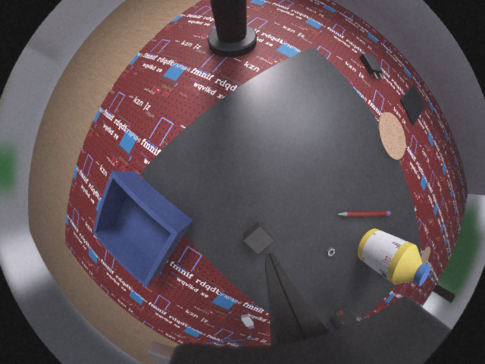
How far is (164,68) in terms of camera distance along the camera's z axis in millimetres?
222

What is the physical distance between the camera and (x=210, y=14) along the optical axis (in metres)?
0.22

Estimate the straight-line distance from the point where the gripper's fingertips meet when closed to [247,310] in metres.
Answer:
0.20

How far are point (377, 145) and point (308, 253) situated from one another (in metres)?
0.24

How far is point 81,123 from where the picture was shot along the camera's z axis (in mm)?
1100

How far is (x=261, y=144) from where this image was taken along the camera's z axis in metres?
0.22

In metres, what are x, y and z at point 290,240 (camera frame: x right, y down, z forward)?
(0.072, 0.090, 0.225)

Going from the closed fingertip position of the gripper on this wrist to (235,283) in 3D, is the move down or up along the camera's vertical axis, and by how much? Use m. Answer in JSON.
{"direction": "down", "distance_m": 0.106}

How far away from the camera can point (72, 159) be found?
111.4 cm

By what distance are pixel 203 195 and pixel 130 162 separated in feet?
0.48

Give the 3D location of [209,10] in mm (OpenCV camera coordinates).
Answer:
(-79, -412, 215)

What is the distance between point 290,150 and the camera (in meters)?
0.22

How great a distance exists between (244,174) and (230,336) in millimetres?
354

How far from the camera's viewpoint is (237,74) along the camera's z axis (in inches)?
8.67

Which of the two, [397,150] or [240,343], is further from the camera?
[240,343]

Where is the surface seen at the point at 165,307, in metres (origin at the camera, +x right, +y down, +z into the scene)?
(-0.162, 0.263, 0.235)

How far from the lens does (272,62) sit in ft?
0.72

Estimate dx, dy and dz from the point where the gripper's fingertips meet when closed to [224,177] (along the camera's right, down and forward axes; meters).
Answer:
(-0.048, -0.071, 0.097)

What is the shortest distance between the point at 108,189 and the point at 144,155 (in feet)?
0.28

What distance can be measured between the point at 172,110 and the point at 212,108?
0.07 metres

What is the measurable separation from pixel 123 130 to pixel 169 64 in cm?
15.2

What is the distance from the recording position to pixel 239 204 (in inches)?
8.87

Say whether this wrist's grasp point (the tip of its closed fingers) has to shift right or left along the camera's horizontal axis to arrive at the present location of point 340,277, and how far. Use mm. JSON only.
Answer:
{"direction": "right", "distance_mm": 163}
